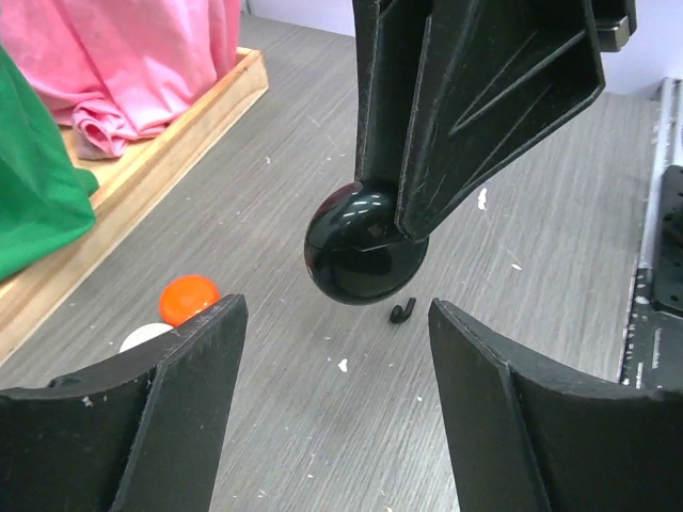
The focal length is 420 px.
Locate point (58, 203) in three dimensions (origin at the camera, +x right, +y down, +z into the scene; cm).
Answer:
(-21.1, -4.1, 30.8)

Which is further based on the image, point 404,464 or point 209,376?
point 404,464

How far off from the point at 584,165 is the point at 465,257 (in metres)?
0.202

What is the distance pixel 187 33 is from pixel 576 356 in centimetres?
49.3

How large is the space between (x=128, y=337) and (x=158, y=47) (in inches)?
13.44

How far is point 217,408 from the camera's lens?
11.5 centimetres

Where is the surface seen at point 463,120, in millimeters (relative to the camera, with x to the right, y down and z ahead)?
(38, -43, 129)

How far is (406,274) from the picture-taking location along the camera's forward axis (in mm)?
159

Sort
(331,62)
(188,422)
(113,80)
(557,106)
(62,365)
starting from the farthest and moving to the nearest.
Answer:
(331,62) > (113,80) > (62,365) > (557,106) > (188,422)

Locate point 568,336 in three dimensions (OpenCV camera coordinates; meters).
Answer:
(0.184, 0.064, 0.338)

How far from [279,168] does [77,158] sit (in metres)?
0.247

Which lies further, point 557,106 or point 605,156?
point 605,156

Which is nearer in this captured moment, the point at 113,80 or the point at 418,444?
the point at 418,444

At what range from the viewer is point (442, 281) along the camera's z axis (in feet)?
1.237

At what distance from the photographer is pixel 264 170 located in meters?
0.482

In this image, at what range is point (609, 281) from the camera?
0.370 meters

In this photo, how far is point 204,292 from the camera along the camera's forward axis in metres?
0.356

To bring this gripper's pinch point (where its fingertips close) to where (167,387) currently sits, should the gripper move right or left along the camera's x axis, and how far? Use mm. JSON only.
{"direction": "left", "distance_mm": 32}

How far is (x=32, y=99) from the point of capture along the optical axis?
288 mm

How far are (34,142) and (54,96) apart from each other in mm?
280

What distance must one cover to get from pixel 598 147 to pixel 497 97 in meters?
0.445

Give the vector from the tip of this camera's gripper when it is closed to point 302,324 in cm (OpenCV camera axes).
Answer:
(-3.1, 4.0, 20.4)

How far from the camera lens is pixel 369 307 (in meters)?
0.362

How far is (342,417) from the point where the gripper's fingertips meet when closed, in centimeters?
18.4

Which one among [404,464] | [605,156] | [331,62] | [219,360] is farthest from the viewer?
[331,62]

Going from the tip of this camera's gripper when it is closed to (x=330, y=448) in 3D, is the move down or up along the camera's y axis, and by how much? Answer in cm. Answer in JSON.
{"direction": "down", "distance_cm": 11.6}

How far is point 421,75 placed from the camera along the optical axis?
12.4 cm
